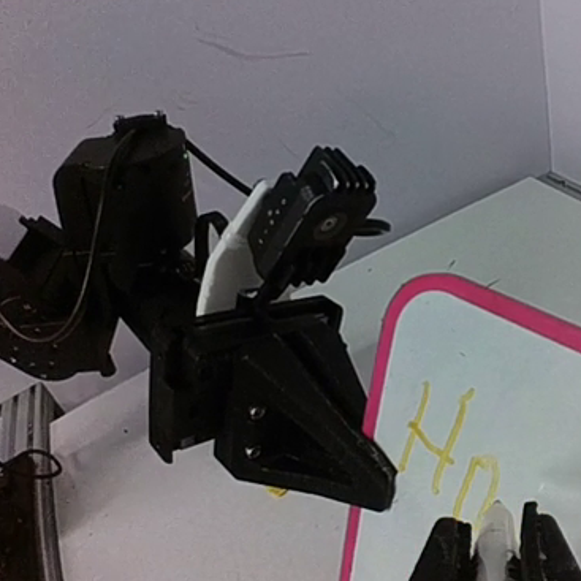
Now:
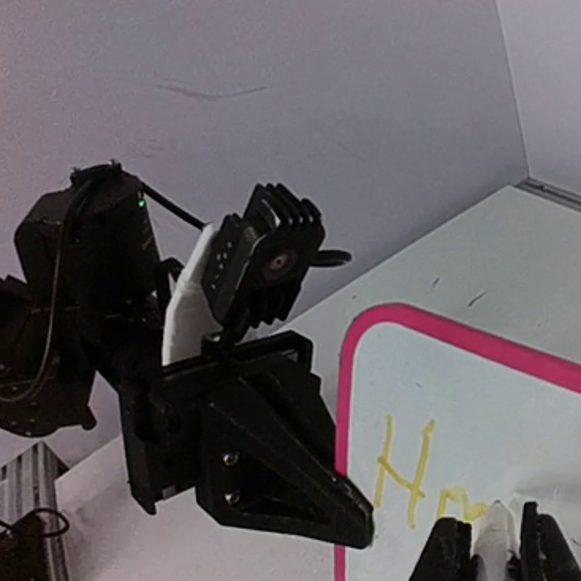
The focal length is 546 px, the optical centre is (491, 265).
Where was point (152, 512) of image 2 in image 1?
[169, 460]
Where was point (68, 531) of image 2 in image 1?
[60, 474]
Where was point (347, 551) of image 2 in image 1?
[363, 514]
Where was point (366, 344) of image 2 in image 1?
[411, 310]
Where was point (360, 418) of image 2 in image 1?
[395, 383]
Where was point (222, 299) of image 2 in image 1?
[269, 255]
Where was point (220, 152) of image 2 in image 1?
[253, 113]
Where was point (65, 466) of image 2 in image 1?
[61, 410]
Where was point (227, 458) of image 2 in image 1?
[253, 412]
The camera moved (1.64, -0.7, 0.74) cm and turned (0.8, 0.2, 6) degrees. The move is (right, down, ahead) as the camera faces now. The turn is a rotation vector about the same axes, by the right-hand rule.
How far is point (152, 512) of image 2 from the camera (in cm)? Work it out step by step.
Same point in image 1: (169, 460)
Lens distortion: too large to triangulate
Depth ~ 18.6 cm
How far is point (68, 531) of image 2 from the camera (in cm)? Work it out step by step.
Same point in image 1: (60, 474)
Lens distortion: too large to triangulate
Depth ~ 39.0 cm
